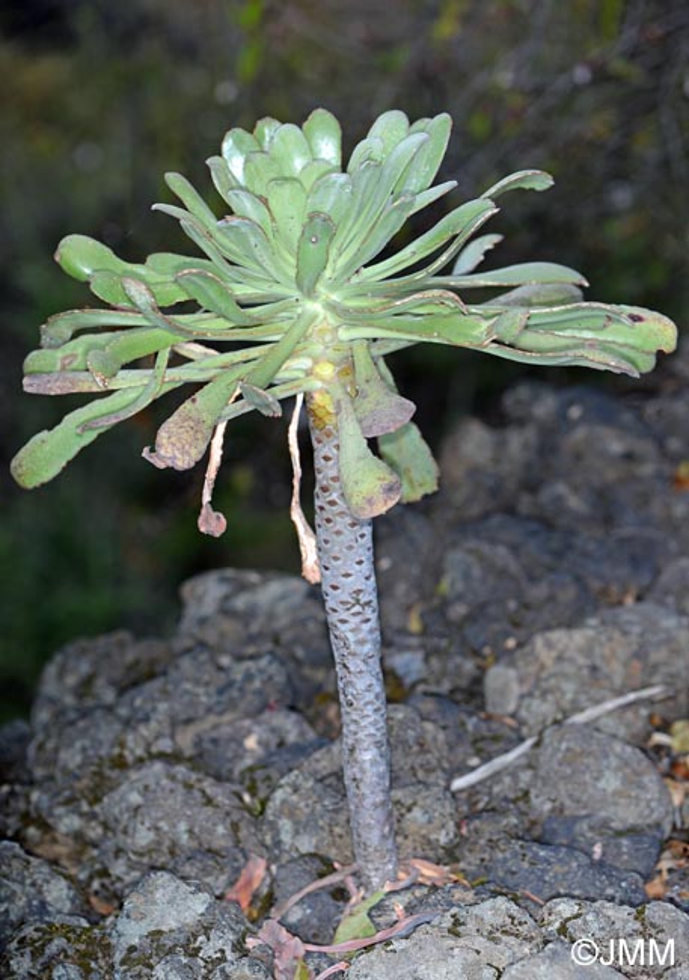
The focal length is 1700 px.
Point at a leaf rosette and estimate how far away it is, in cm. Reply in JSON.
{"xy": [311, 303], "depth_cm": 64.1}
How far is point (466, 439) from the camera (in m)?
1.052
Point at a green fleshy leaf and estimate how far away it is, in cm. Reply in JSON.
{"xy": [593, 336], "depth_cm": 67.0}
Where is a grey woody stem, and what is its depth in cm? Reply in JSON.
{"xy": [355, 658], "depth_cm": 66.8}
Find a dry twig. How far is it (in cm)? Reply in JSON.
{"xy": [534, 739], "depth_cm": 80.1}
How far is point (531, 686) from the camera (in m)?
0.841
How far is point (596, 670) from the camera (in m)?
0.832
